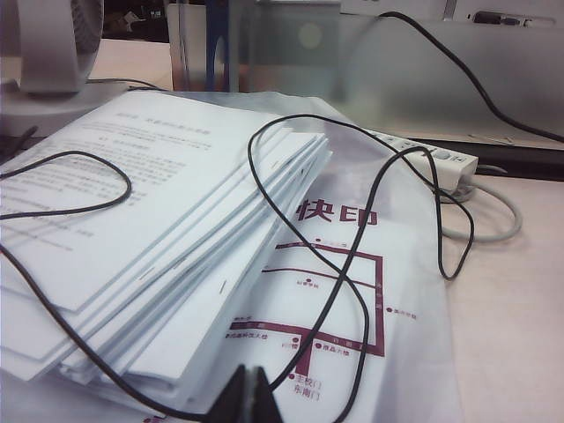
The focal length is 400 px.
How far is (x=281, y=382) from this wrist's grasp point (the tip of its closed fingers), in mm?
138

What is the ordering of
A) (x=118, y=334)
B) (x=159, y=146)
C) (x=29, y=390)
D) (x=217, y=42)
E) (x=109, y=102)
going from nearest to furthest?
1. (x=118, y=334)
2. (x=29, y=390)
3. (x=159, y=146)
4. (x=109, y=102)
5. (x=217, y=42)

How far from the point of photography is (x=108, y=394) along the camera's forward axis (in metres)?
0.197

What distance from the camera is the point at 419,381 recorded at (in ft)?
0.801

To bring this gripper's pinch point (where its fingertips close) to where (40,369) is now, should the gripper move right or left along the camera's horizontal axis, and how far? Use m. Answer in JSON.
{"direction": "left", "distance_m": 0.097}

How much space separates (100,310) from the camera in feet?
0.643

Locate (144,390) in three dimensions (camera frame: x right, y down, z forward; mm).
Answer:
(-67, 82, 186)

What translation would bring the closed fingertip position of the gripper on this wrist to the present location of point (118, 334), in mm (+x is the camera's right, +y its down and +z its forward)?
(-71, 19, 93)

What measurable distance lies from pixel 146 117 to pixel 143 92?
0.087 metres

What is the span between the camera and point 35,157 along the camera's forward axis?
0.332 metres

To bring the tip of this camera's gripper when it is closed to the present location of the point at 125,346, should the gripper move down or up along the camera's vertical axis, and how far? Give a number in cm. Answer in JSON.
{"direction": "down", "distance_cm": 2.6}

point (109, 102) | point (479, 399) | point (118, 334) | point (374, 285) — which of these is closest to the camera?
point (118, 334)

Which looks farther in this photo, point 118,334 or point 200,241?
point 200,241

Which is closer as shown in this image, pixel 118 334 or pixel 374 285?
pixel 118 334

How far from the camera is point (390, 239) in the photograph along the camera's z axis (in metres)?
0.340

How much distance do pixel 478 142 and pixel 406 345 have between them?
1.559 ft

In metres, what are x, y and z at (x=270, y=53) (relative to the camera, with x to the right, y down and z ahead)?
(-0.028, -0.243, 0.611)

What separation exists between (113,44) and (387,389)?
3.597ft

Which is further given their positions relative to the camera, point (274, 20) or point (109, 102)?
point (274, 20)

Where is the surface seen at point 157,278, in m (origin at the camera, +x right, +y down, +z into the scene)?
(-0.072, 0.036, 0.218)

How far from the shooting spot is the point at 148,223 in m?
0.257

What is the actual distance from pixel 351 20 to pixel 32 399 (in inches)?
22.49

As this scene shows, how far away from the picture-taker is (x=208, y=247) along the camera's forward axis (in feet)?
0.803

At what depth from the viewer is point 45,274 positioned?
0.704 ft

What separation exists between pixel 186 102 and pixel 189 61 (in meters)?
0.198

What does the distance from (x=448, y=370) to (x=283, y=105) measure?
323mm

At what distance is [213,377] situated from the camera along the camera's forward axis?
0.222 meters
